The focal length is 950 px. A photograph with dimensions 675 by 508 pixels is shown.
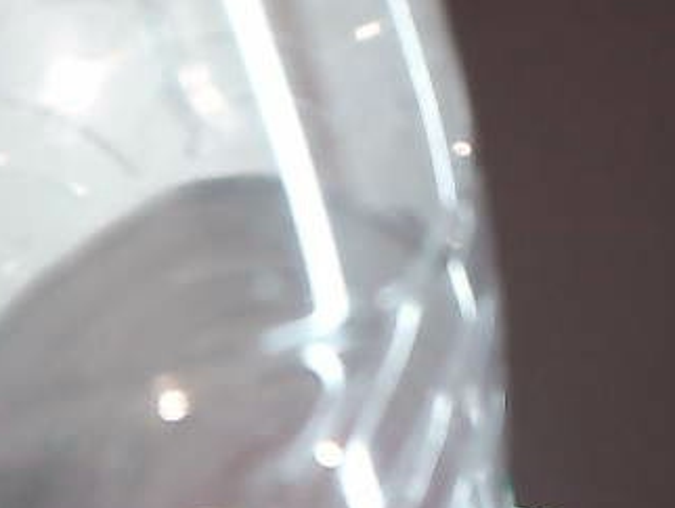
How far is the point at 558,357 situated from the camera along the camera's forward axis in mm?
511

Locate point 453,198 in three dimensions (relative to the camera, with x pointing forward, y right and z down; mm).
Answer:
(481, 59, -28)

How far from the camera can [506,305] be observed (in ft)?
1.688

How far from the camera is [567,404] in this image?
519 millimetres

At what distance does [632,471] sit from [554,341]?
8.4cm

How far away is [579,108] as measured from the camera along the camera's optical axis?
456 mm

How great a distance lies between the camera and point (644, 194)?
0.456m

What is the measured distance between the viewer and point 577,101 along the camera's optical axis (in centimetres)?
45.6

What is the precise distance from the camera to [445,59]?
0.475m

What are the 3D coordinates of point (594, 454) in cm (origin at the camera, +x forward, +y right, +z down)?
(52.3, 14.1, 11.0)

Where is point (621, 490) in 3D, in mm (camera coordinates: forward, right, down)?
(523, 156, 130)

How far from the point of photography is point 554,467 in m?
0.539

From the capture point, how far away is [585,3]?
437 mm
